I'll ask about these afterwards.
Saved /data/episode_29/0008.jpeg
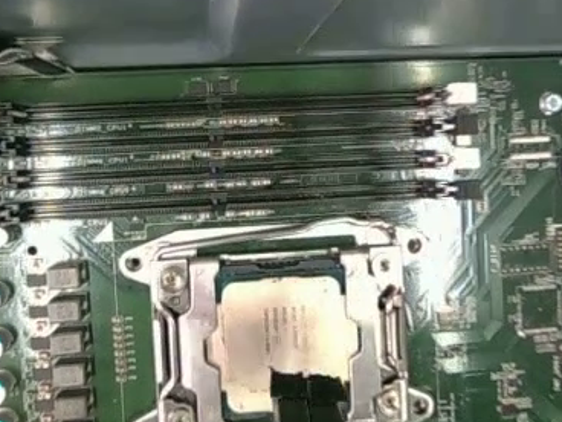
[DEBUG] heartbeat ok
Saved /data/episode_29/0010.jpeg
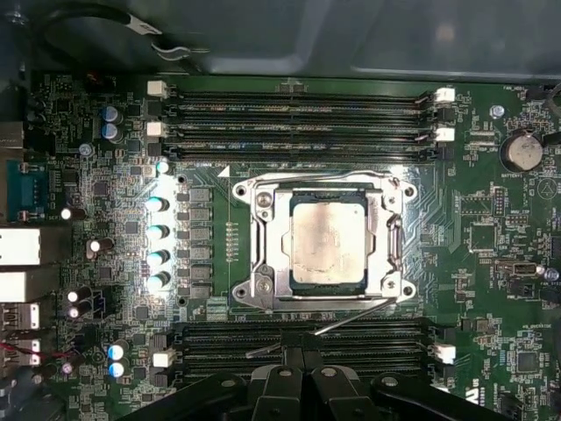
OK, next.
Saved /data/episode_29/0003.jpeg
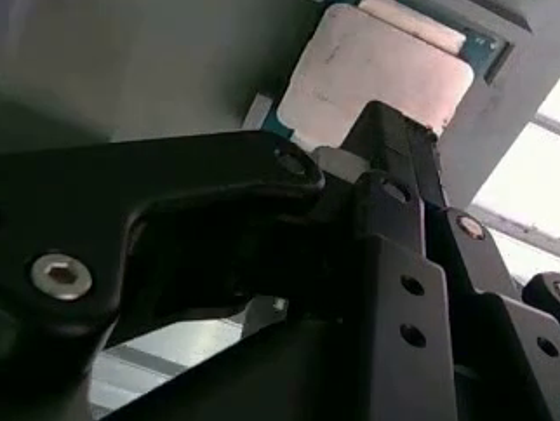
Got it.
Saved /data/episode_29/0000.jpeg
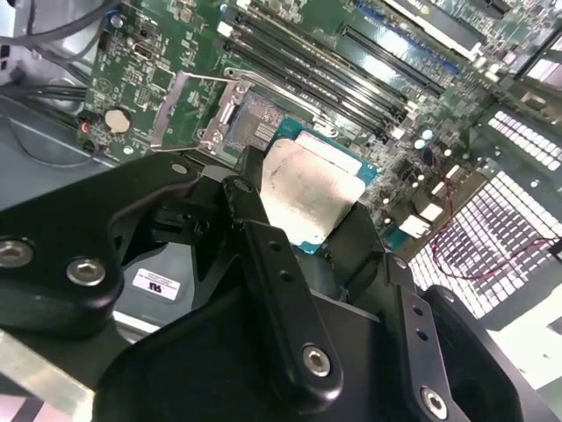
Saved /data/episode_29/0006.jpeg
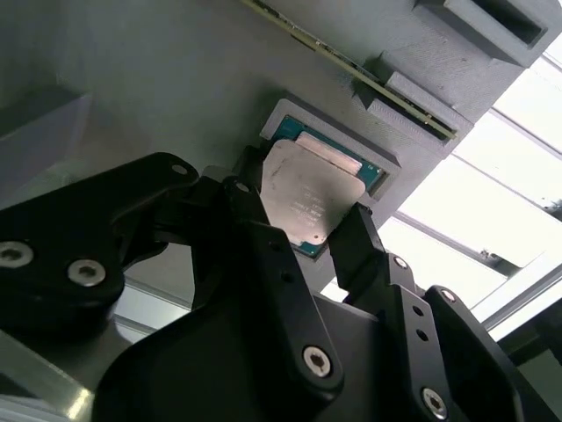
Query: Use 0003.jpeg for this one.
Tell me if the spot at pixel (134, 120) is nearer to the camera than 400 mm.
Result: yes
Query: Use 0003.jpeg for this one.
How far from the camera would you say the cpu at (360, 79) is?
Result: 178 mm
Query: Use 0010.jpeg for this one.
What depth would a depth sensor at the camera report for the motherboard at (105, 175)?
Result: 187 mm
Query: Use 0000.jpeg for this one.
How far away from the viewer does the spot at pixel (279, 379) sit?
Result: 61 mm
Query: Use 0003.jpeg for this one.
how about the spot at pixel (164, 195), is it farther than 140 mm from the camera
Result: no
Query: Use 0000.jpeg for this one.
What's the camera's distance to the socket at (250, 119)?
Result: 283 mm
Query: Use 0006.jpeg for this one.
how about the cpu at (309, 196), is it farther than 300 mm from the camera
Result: no
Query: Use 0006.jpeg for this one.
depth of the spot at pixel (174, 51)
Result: 132 mm
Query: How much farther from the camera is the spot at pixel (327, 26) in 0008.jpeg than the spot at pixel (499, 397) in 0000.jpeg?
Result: 70 mm
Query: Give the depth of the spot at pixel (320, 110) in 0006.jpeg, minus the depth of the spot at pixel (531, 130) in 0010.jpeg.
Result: -53 mm
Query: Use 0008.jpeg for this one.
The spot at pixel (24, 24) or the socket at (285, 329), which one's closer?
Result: the spot at pixel (24, 24)
